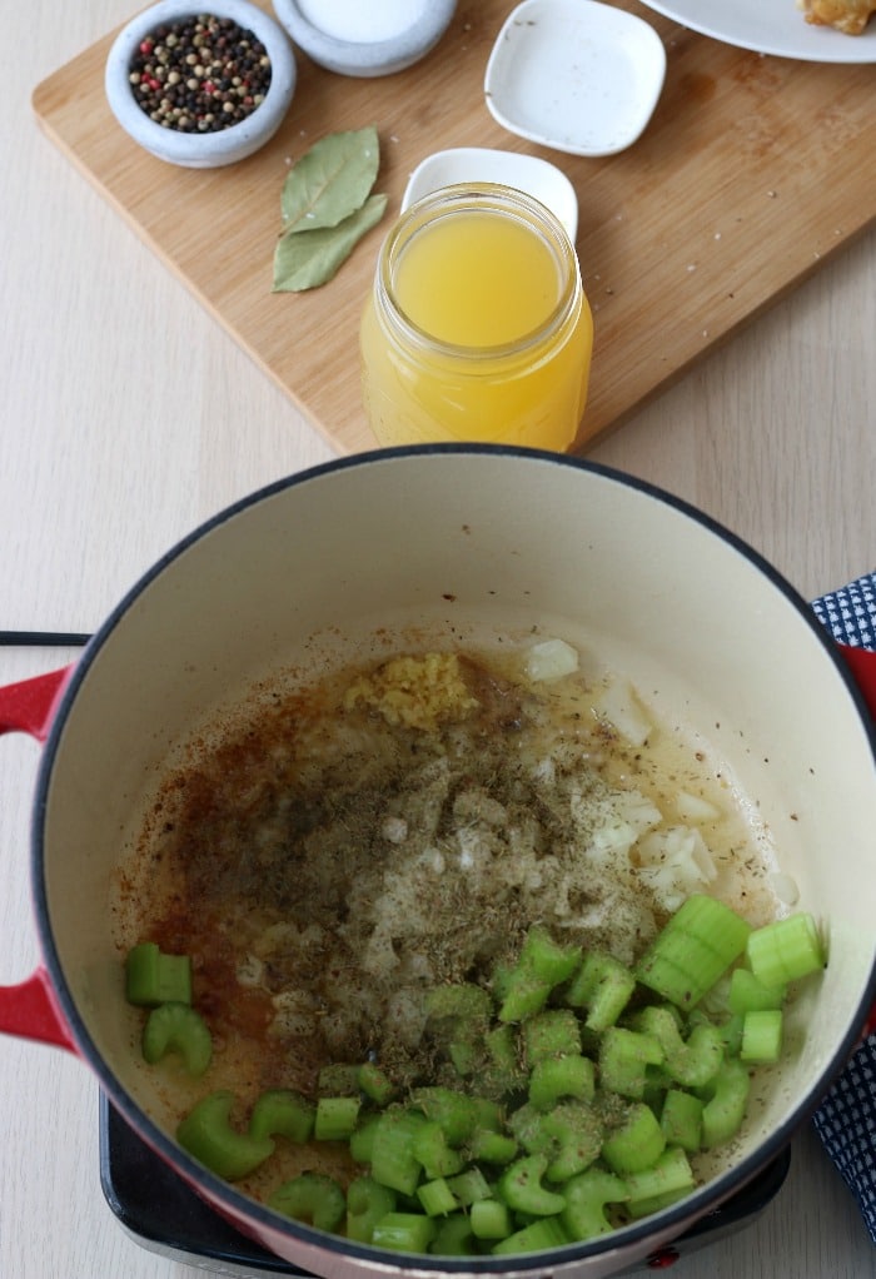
narrower than 20 cm, the glass jar at (476,324)?
yes
What's the depth to the glass jar at (476,324)? Tell me briefly.
The glass jar at (476,324) sits 76.9 cm from the camera.
Compare the celery piece at (693,950) with the white plate at (497,172): which one is closer to the camera? Answer in a sentence.
Of the celery piece at (693,950) and the white plate at (497,172), the shallower in depth is the celery piece.
depth from camera for the jar rim at (478,205)
Answer in a sentence.
The jar rim at (478,205) has a depth from the camera of 77.4 cm.
So how far is the white plate at (497,172) from the glass jar at (476,324)? Answer in a sentence.
The distance of the white plate at (497,172) from the glass jar at (476,324) is about 9.8 cm.
Is the width of the jar rim at (478,205) above 3.7 cm?
yes
